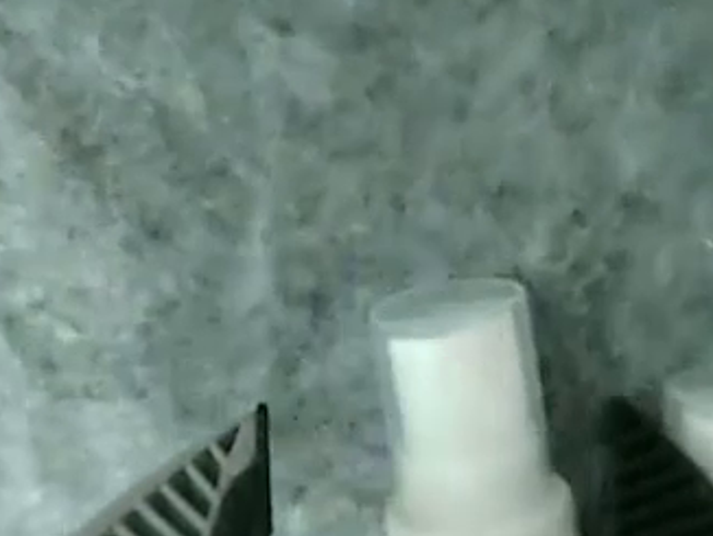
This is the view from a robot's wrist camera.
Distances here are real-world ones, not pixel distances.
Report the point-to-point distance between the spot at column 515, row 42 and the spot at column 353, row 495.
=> 6.0 cm
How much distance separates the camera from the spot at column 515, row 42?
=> 11.5 cm
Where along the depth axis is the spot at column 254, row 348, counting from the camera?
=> 12.4 cm
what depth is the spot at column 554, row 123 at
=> 11.6 cm
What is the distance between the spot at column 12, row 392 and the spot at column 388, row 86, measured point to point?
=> 6.1 cm
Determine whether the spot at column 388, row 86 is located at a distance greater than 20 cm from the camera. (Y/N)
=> N
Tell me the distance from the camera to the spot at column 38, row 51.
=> 11.7 cm
